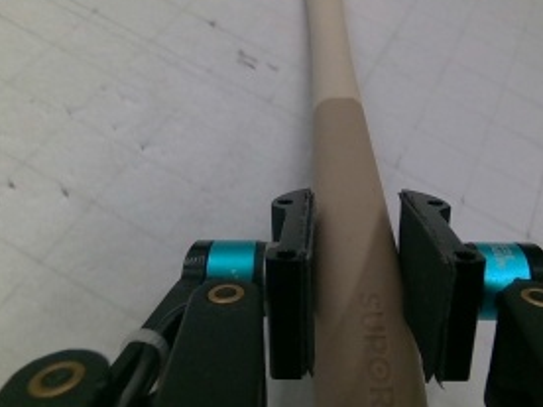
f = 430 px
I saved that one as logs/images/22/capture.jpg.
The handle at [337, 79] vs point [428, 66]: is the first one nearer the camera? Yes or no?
yes
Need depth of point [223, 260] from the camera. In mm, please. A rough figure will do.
81 millimeters
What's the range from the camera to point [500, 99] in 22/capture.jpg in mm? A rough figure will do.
156 millimeters
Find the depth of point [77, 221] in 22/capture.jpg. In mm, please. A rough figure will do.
123 millimeters
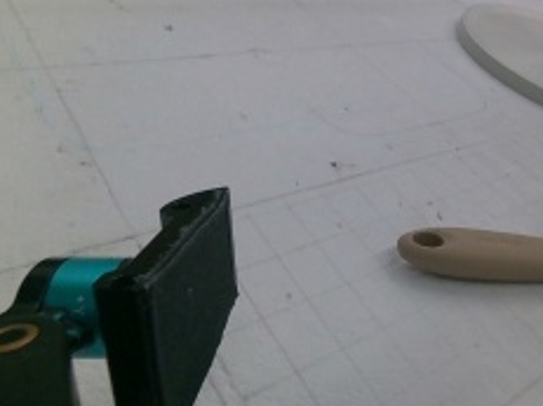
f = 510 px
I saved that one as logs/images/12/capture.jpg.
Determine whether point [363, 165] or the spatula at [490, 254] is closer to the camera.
the spatula at [490, 254]
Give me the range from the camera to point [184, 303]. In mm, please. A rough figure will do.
81 millimeters
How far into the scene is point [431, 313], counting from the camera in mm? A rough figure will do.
201 millimeters
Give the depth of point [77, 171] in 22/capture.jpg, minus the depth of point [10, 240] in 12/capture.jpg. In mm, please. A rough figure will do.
-71 millimeters
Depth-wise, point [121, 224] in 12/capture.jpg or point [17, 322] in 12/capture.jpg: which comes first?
point [17, 322] in 12/capture.jpg
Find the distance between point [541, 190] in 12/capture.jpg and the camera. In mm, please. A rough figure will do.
278 millimeters
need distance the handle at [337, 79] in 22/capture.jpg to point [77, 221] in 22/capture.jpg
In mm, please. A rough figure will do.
86 millimeters
